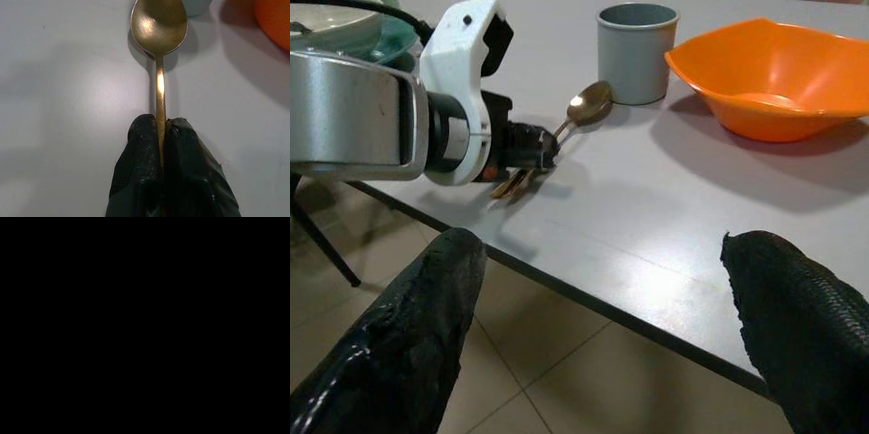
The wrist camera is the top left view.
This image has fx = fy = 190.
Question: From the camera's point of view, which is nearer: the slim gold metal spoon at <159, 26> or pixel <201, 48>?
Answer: slim gold metal spoon at <159, 26>

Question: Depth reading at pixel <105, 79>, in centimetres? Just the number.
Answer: 11.9

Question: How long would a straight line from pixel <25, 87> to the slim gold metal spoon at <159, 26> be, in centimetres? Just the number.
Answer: 9.0

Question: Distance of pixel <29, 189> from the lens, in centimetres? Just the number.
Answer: 9.4

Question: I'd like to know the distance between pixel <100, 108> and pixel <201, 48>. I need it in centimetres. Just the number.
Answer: 9.0

